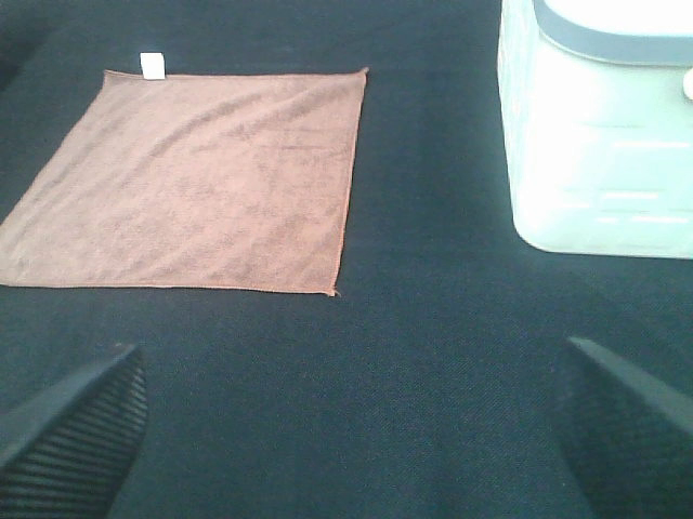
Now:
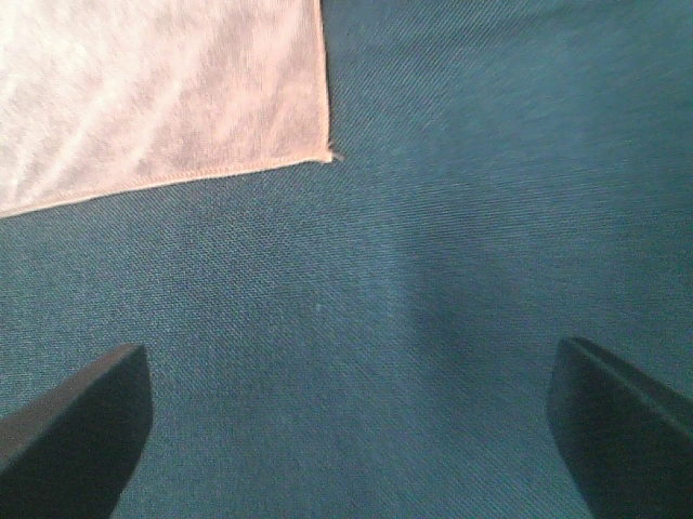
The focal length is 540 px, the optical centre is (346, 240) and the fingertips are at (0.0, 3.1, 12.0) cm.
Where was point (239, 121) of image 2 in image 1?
[283, 265]
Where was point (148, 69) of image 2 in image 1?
[236, 229]
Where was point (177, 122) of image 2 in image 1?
[245, 257]
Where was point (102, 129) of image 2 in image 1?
[195, 252]
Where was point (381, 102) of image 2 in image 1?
[369, 273]
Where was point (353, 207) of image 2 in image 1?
[340, 322]
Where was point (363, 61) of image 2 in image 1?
[363, 252]
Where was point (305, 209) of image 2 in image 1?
[310, 318]
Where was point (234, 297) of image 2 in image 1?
[250, 361]
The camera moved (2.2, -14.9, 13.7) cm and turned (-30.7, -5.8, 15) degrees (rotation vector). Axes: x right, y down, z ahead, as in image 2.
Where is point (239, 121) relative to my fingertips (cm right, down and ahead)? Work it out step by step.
Same point in image 1: (283, 265)
Lens distortion: small
Without the rotation = (283, 265) rotated by (30.7, 5.8, -15) degrees = (302, -32)
Disparity in y = -32 - 121 = -153 px
Pixels from centre = -32 - 240 = -272 px
Depth = (focal length × move down - pixels from centre × move ahead) / disparity = (540 × (-14.9) - (-272) × 13.7) / (-153) = (-8046 - (-3726.4)) / (-153) = -4319.6 / (-153) = 28.2 cm
Right of the camera = (x - centre x) × depth / focal length = (239 - 346) × 28.2 / 540 = -5.6 cm
Down from the camera = (y - centre y) × depth / focal length = (121 - 240) × 28.2 / 540 = -6.2 cm
Offset = (right, down, depth) - fingertips = (-5.6, -6.2, 28.2) - (0.0, 3.1, 12.0) = (-5.6, -9.3, 16.2) cm
Between the fingers? no
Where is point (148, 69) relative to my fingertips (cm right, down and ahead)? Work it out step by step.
Same point in image 1: (236, 229)
Lens distortion: small
Without the rotation = (236, 229) rotated by (30.7, 5.8, -15) degrees = (239, -60)
Disparity in y = -60 - 69 = -129 px
Pixels from centre = -60 - 240 = -300 px
Depth = (focal length × move down - pixels from centre × move ahead) / disparity = (540 × (-14.9) - (-300) × 13.7) / (-129) = (-8046 - (-4110)) / (-129) = -3936 / (-129) = 30.5 cm
Right of the camera = (x - centre x) × depth / focal length = (148 - 346) × 30.5 / 540 = -11.2 cm
Down from the camera = (y - centre y) × depth / focal length = (69 - 240) × 30.5 / 540 = -9.7 cm
Offset = (right, down, depth) - fingertips = (-11.2, -9.7, 30.5) - (0.0, 3.1, 12.0) = (-11.2, -12.8, 18.5) cm
Between the fingers? no
